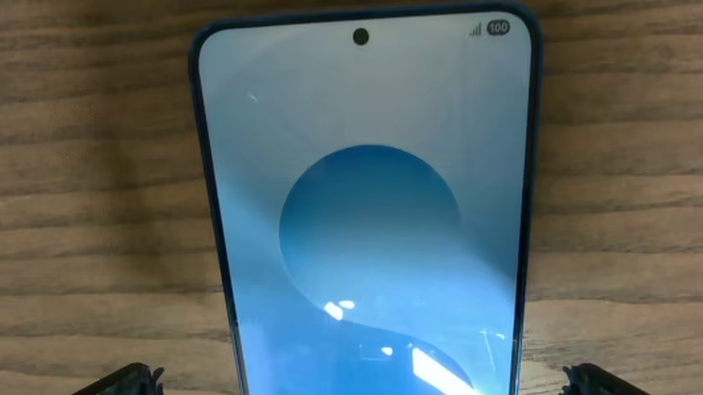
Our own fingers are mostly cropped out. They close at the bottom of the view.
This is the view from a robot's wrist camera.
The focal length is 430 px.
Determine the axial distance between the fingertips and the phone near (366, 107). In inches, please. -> 1.0
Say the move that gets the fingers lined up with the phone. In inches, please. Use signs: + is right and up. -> (+0.1, +2.2)
